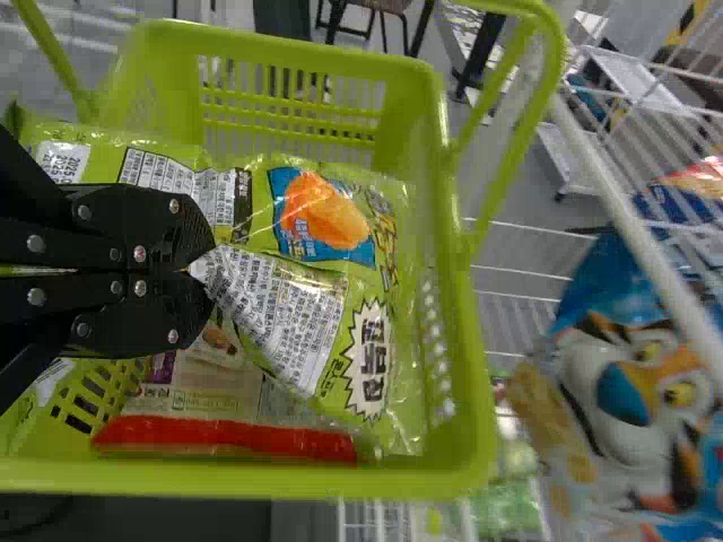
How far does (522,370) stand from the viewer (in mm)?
464

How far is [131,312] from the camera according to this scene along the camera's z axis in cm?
12.4

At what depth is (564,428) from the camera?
16.06 inches

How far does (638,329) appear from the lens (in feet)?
1.223

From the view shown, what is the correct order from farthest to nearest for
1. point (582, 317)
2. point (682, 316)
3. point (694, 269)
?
point (582, 317)
point (694, 269)
point (682, 316)

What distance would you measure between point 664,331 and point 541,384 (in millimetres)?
123

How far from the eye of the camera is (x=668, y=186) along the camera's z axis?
1.232ft

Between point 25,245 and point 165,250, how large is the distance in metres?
0.049

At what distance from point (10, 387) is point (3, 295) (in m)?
0.021

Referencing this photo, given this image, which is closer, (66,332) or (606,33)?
(66,332)

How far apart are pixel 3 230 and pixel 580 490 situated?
1.457 feet

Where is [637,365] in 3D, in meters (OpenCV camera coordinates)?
(0.224, 0.080, 0.364)

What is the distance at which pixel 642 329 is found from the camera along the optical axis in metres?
0.371

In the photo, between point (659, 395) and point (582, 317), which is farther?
point (582, 317)

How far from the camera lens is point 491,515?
0.598 metres

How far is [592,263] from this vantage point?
42.6cm

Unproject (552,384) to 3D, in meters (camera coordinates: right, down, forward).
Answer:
(0.179, 0.112, 0.425)
